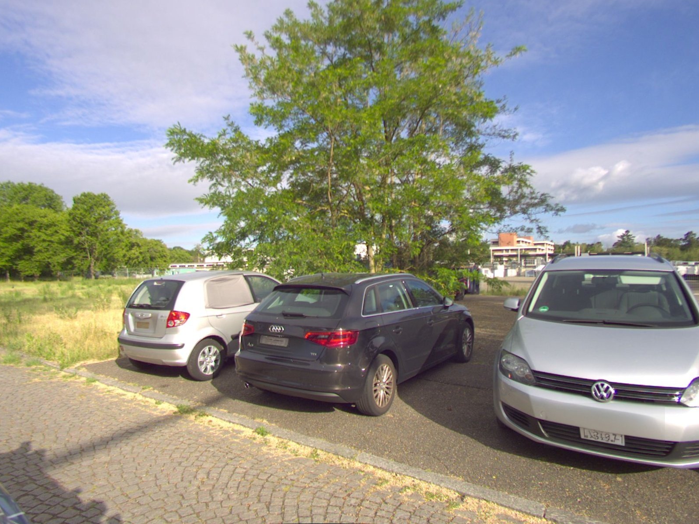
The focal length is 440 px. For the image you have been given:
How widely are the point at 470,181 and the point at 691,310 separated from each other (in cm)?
797

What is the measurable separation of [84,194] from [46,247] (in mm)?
11508

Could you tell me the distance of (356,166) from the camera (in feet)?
31.0

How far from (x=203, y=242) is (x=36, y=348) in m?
4.41

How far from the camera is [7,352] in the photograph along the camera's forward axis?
8147 millimetres

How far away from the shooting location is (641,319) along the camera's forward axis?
3.82 metres

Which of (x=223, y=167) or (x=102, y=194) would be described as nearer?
(x=223, y=167)

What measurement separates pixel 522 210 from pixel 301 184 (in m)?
7.74

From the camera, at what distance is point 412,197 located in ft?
34.7

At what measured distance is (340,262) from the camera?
9.86 m

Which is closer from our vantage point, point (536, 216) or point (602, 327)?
point (602, 327)

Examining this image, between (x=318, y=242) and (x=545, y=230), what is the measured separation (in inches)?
368

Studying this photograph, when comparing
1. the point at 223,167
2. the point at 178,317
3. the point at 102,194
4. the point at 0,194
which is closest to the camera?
the point at 178,317

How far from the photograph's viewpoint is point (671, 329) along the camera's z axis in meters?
3.53

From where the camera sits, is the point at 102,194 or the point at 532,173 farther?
the point at 102,194

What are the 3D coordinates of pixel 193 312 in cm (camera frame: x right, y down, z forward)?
(-211, 66, 576)

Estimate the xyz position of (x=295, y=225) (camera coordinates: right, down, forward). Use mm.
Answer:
(-1188, -761, 9410)

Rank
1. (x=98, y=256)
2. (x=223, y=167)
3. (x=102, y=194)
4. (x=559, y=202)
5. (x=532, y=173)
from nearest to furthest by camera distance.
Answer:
1. (x=223, y=167)
2. (x=532, y=173)
3. (x=559, y=202)
4. (x=98, y=256)
5. (x=102, y=194)

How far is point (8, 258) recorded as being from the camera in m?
59.2

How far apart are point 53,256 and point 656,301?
68.8 meters

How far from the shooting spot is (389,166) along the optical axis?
11.0 metres

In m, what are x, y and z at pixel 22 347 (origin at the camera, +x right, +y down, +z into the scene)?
(-6.42, 1.64, 8.22)

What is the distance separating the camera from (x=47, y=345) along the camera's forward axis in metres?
8.03
